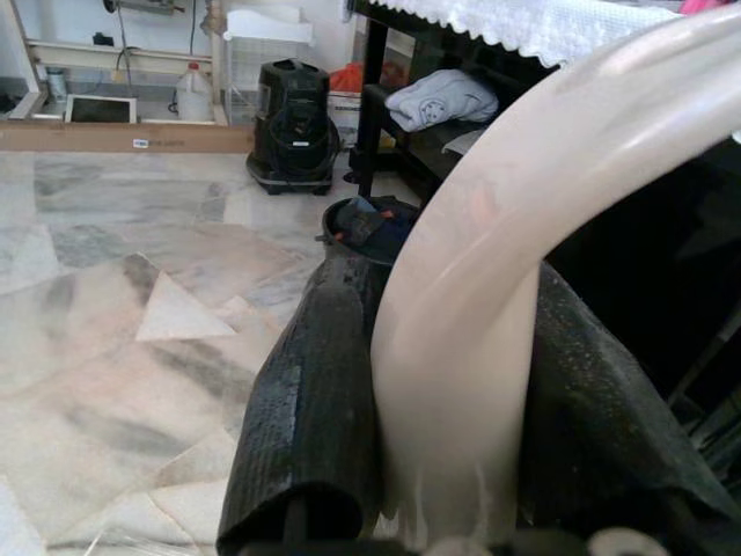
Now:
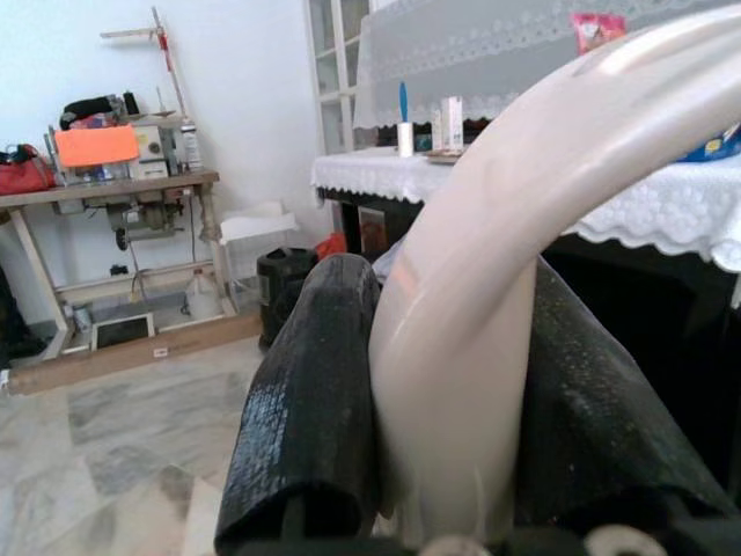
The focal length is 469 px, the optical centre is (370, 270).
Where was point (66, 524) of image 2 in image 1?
[24, 281]
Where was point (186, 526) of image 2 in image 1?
[146, 312]
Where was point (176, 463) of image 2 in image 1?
[143, 254]
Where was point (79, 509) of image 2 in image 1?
[38, 271]
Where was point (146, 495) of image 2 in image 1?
[108, 275]
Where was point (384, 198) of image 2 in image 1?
[425, 21]
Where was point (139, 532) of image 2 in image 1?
[97, 306]
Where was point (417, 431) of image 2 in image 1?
moved
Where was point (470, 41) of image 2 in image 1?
out of view
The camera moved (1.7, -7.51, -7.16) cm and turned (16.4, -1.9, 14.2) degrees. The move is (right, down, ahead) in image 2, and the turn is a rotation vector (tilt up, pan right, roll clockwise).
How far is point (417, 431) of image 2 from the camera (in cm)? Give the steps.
Match in image 1: it moved, so can't triangulate
Estimated depth: about 6.2 cm
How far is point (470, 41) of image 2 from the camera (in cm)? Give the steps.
Match in image 1: out of view, so can't triangulate
Estimated depth: about 119.9 cm
